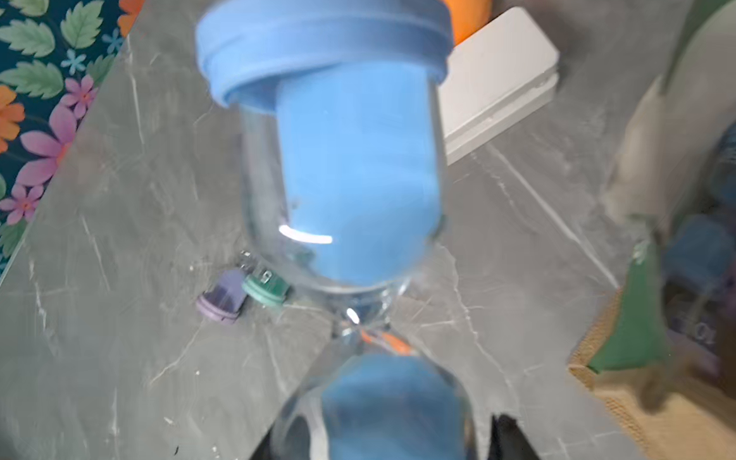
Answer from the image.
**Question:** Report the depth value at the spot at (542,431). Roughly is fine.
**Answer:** 0.33 meters.

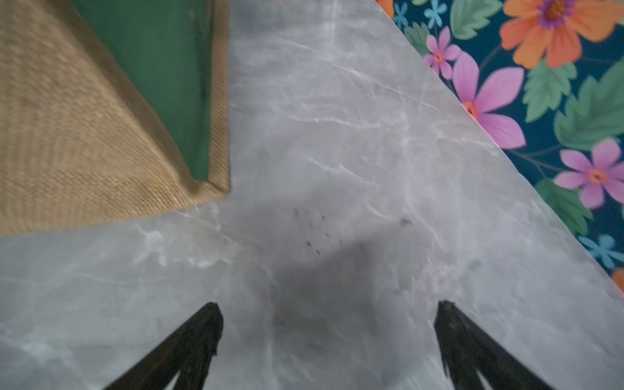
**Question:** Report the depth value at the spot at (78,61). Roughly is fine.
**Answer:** 0.06 meters.

